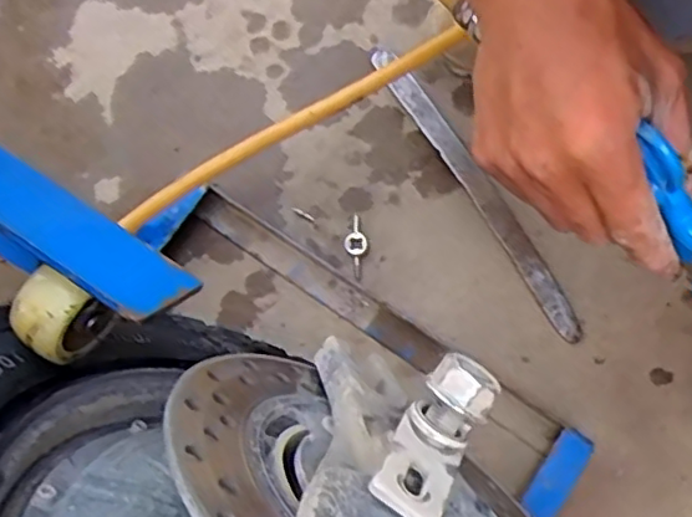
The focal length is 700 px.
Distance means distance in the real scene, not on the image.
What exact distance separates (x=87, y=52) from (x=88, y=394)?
1.247 ft

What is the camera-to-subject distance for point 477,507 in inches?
10.03

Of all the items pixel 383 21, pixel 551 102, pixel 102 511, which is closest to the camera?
pixel 102 511

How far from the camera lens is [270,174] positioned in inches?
21.92

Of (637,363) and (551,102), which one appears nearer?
(551,102)

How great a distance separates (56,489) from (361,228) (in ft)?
1.086

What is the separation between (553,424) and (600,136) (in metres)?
0.291

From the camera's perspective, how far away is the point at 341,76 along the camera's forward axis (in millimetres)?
572

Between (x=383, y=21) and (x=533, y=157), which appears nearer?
(x=533, y=157)

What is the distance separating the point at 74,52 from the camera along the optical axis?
0.592 m

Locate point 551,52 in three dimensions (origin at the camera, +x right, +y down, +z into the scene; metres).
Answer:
(0.086, -0.086, 0.292)

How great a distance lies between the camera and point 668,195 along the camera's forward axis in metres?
0.309

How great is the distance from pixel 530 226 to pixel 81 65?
39.2 cm

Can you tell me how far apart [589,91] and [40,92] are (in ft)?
1.592

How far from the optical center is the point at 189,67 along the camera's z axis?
58.2 cm

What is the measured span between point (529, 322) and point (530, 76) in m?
0.268

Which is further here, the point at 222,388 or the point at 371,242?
the point at 371,242

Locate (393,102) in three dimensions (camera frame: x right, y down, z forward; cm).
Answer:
(3.9, -12.7, 56.8)

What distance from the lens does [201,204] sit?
1.787ft

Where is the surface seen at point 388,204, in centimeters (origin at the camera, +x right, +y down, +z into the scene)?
(3.4, -4.3, 55.4)

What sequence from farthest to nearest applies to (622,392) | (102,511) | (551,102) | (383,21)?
(383,21), (622,392), (551,102), (102,511)

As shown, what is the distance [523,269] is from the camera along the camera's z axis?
20.75 inches

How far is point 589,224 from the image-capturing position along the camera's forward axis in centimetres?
32.4
